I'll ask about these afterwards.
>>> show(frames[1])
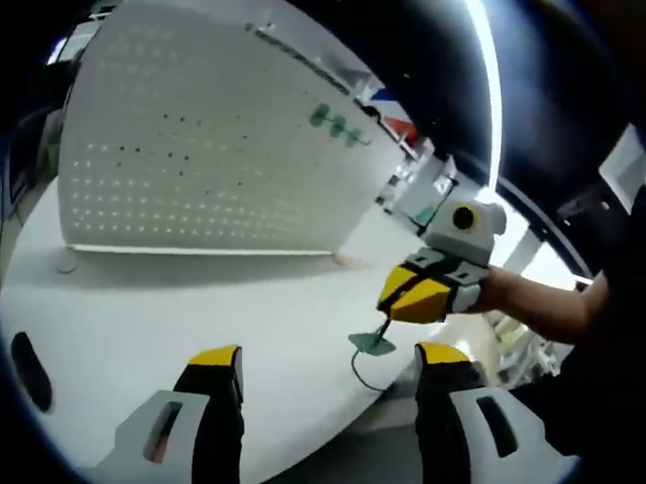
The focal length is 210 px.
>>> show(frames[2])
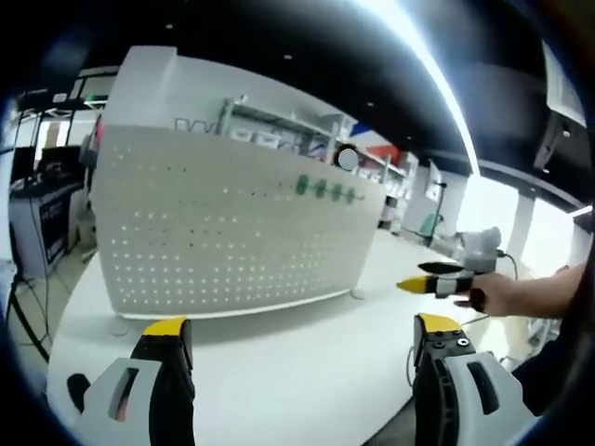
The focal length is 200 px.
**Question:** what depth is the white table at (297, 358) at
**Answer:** 13.1 in

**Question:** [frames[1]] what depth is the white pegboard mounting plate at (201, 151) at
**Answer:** 9.7 in

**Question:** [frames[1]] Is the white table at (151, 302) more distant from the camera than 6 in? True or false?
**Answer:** True

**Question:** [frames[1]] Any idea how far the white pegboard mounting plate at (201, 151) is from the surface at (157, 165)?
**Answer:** 2.7 in

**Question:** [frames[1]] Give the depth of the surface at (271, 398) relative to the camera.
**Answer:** 8.8 in

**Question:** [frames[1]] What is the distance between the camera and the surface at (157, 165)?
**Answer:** 8.3 in

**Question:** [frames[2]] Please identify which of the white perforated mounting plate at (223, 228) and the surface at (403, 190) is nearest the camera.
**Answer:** The white perforated mounting plate at (223, 228)

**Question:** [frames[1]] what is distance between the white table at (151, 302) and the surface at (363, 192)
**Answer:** 20.7 in

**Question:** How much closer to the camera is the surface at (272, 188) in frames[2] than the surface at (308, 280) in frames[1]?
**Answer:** 4.9 in

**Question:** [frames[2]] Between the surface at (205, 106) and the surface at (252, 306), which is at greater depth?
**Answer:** The surface at (205, 106)

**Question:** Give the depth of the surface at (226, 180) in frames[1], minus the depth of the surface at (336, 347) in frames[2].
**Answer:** -2.9 in

